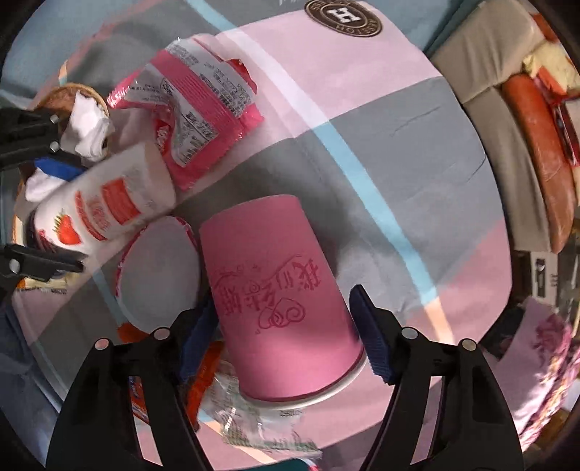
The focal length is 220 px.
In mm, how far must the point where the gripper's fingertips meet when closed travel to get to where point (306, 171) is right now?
79

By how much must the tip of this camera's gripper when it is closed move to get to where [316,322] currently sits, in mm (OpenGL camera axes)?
(11, 1, 46)

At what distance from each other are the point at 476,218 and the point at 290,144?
178 mm

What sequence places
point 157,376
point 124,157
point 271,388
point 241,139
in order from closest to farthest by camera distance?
point 157,376 → point 271,388 → point 124,157 → point 241,139

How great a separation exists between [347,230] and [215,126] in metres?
0.10

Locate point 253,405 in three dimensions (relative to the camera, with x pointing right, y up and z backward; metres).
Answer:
(-0.015, -0.076, -0.077)

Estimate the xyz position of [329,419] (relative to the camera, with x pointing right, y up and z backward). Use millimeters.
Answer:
(38, -162, -142)

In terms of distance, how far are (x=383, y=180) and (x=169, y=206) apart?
0.464 feet

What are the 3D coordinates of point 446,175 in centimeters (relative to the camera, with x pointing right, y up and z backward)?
(13.3, 4.9, -14.6)

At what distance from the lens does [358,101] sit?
143 mm

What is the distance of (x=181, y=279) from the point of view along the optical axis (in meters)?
0.12

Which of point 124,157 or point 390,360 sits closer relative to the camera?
point 390,360

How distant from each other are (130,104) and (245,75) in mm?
87

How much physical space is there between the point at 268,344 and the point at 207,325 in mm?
32

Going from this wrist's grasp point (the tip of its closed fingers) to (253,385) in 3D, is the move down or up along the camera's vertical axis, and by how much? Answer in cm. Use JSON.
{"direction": "down", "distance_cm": 2.9}

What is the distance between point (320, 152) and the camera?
0.462 ft

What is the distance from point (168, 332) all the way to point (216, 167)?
10.4 centimetres

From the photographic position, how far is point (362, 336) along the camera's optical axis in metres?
0.09

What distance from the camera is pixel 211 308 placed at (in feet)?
0.33

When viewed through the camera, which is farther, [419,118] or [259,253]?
[419,118]

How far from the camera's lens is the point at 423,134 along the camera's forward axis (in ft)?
0.48

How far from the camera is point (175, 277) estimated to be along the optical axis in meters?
0.12

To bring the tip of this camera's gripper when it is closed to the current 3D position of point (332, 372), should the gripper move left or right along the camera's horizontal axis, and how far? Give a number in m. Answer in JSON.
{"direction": "right", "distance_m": 0.018}

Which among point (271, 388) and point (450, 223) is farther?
point (450, 223)

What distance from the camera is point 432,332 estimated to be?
14.6 cm

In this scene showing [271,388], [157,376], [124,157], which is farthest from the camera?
[124,157]

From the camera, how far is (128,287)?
4.24 inches
